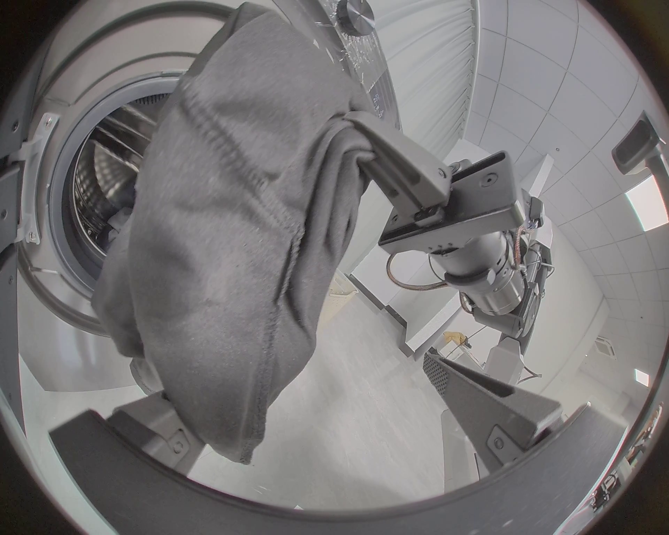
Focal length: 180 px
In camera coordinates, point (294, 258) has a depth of 8.1 cm.
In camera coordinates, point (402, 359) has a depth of 157.9 cm.
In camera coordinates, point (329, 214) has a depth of 8.6 cm.
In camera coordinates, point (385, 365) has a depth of 125.7 cm.
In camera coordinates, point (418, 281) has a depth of 248.8 cm.
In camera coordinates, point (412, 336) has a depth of 173.5 cm.
